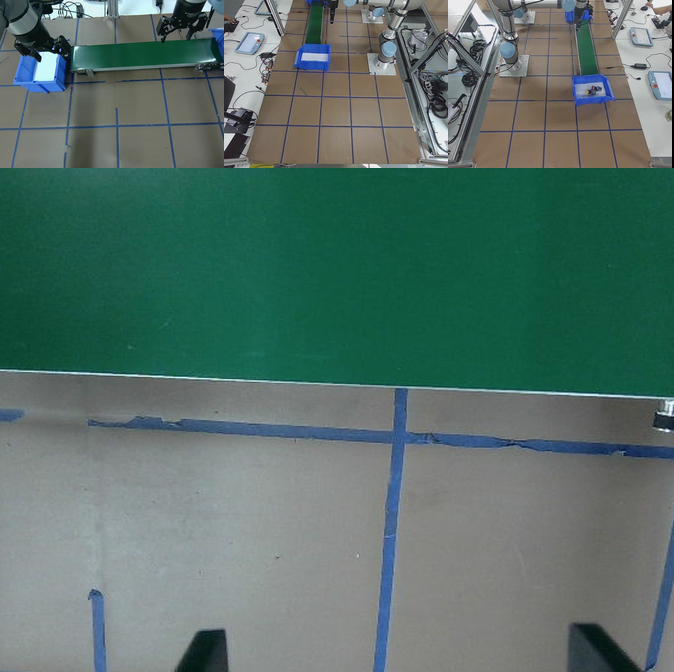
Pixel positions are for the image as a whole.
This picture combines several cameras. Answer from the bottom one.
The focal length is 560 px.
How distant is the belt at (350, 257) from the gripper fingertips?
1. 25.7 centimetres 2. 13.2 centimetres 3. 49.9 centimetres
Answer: 1
